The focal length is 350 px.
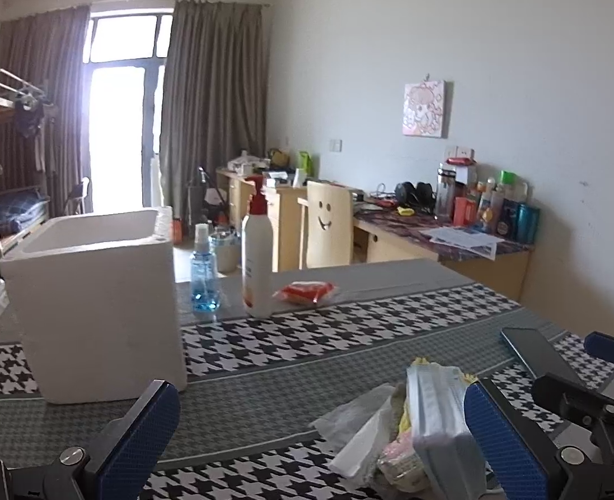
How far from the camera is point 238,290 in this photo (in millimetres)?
587

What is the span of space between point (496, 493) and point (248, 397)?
0.840 ft

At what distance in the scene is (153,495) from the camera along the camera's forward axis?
19.7 centimetres

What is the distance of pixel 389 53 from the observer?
5.977 ft

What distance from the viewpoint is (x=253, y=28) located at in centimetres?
345.4

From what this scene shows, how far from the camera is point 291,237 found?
2.088 metres

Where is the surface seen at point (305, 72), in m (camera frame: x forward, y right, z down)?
(2.842, -0.029, -1.619)

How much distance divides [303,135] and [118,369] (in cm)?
293.2

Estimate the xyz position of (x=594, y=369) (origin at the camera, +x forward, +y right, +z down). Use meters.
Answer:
(0.361, 0.432, 0.168)

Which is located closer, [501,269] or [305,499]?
[305,499]

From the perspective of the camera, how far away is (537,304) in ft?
3.724

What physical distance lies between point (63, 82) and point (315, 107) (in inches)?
107.80

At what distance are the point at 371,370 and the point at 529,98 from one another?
1318 mm

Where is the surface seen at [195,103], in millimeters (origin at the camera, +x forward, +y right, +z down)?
(3449, -1241, -1632)

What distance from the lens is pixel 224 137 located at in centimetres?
371.7

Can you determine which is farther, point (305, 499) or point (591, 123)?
point (591, 123)

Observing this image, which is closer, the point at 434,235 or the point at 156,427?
the point at 156,427

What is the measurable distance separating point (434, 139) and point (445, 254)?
948mm

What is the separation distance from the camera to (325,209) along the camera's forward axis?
141.4cm

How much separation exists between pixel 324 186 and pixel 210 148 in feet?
8.908

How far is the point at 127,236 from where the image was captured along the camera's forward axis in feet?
1.305

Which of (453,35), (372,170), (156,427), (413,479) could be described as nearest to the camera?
(156,427)

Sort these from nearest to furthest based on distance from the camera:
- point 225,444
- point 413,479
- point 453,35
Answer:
point 413,479 < point 225,444 < point 453,35
